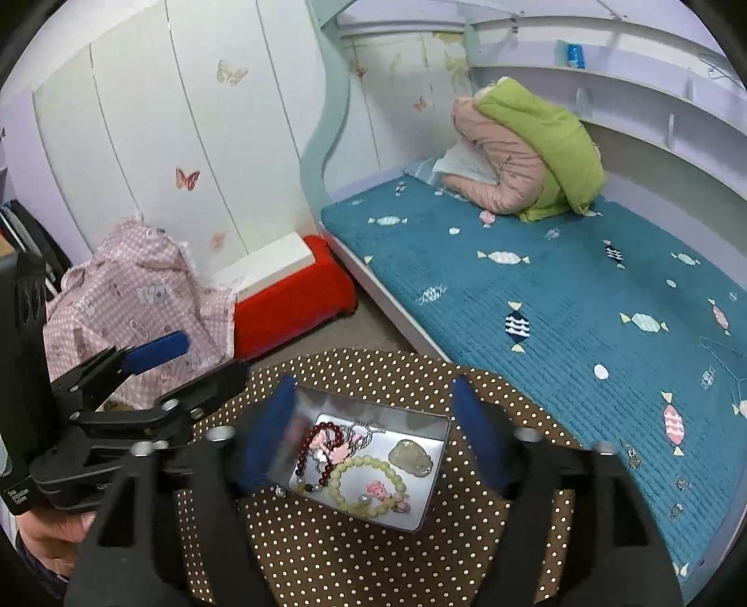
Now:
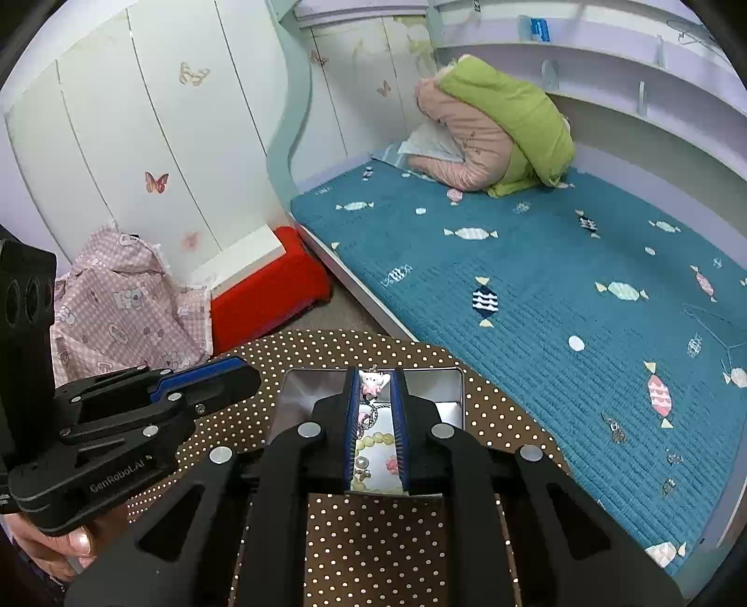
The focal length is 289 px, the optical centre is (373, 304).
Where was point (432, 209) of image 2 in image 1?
[465, 230]
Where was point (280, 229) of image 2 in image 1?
[309, 237]
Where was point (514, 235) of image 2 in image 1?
[545, 261]
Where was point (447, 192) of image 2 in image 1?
[480, 214]
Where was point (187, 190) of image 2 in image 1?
[218, 189]
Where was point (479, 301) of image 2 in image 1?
[511, 326]
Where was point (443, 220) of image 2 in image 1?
[477, 242]
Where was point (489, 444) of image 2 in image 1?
hidden
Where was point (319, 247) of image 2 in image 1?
[350, 259]
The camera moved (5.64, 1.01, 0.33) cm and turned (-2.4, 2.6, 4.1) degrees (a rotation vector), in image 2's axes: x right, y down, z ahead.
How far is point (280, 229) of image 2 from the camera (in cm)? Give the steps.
Same point in image 1: (309, 237)
Lens distortion: small
With the camera's turn undone = (309, 237) rotated by (2.4, -2.6, -4.1) degrees = (289, 229)
Shift in x = 289 − 280 = 9 px, too small to triangulate
Depth by eye ≈ 137.9 cm
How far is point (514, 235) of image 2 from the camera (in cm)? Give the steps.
Same point in image 1: (545, 261)
Lens distortion: too large to triangulate
Depth by eye ≈ 80.8 cm
